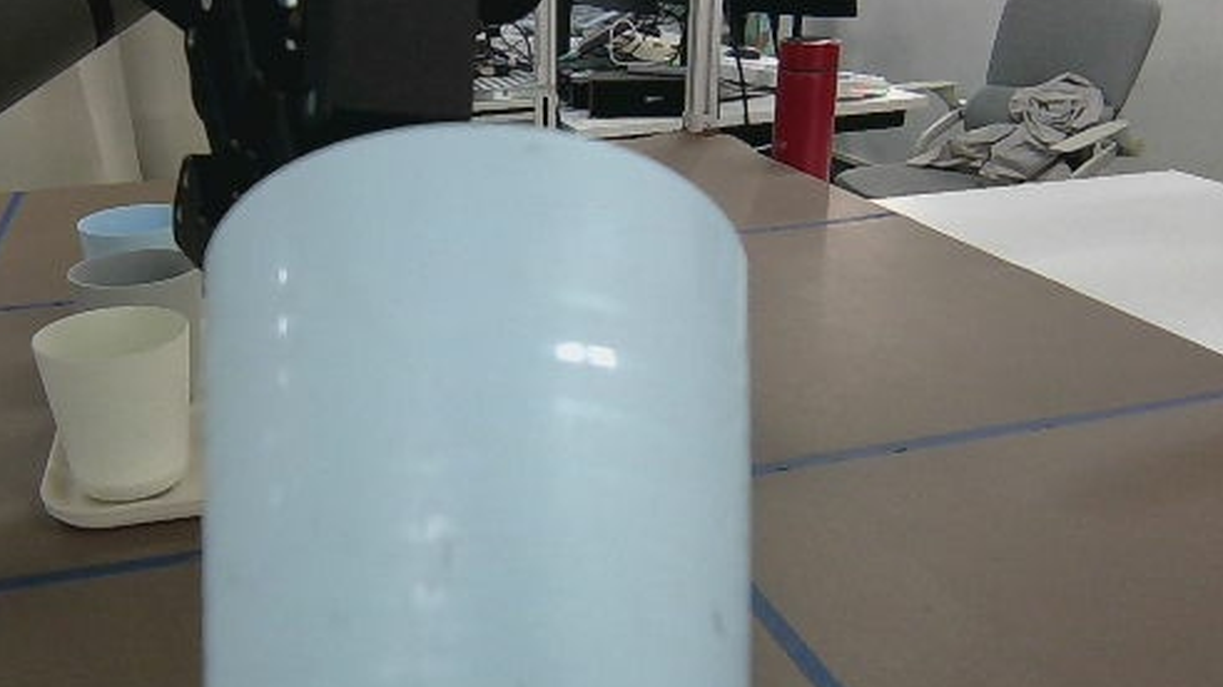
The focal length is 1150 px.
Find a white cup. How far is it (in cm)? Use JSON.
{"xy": [110, 364], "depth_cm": 54.8}
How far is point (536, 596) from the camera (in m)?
0.14
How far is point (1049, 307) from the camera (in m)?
0.81
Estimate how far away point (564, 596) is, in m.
0.14
